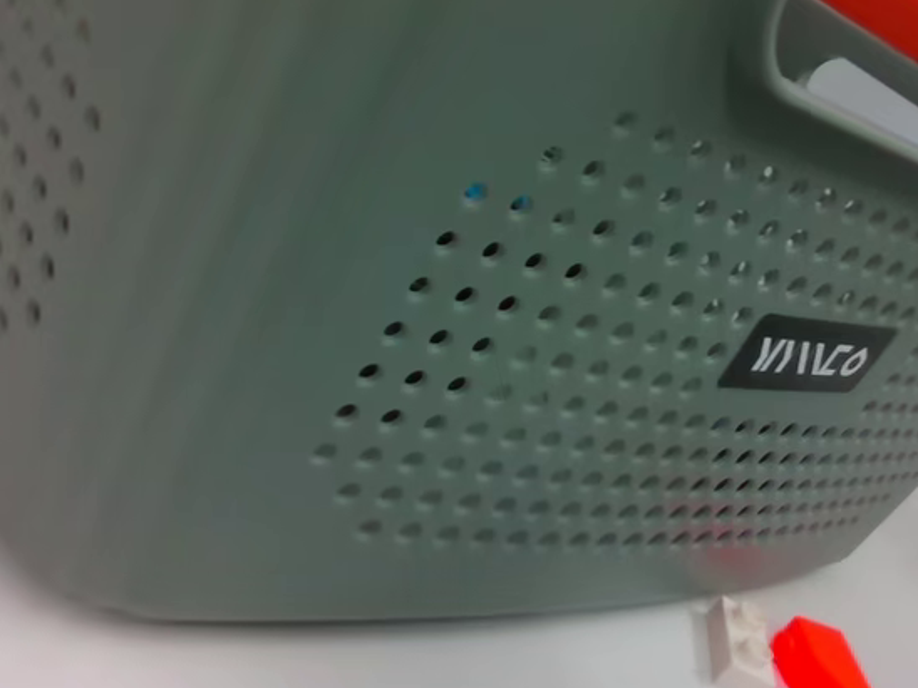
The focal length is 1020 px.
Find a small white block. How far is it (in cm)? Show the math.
Position in the image: (734, 643)
Opposite edges: (709, 655), (767, 645)
Apparent span = √((767 − 709)² + (655 − 645)²) = 59 px
True span ≈ 1.9 cm
Distance = focal length × true span ÷ apparent span = 1020 × 1.9 ÷ 59 = 32.8 cm
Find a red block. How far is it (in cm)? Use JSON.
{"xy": [825, 673], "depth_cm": 31.5}
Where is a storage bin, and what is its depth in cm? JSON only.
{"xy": [456, 338], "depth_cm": 19.1}
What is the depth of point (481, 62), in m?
0.15
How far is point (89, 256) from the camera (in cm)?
17.6
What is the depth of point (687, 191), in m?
0.19
